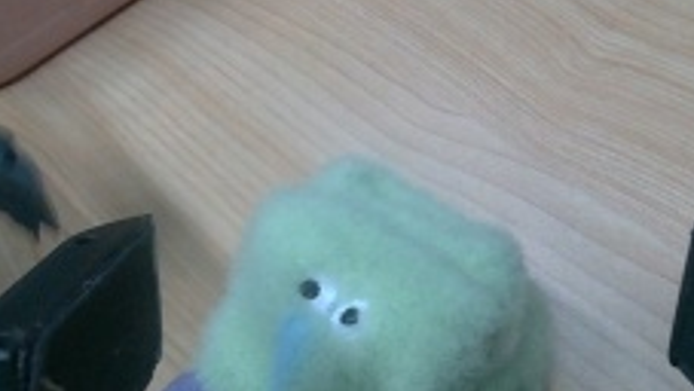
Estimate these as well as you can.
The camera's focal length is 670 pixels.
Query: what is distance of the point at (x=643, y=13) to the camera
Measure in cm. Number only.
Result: 23.7
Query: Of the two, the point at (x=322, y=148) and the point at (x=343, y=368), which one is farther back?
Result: point at (x=322, y=148)
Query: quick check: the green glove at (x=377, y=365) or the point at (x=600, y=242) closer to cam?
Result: green glove at (x=377, y=365)
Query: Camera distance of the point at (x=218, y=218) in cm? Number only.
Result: 22.1
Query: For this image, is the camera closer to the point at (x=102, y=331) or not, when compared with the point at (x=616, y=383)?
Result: yes
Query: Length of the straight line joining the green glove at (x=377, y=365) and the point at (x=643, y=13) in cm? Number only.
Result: 17.5
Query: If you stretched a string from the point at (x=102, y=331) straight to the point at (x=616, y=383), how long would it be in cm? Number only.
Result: 13.3
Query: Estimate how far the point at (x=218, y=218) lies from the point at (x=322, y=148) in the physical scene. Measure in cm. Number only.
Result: 4.3
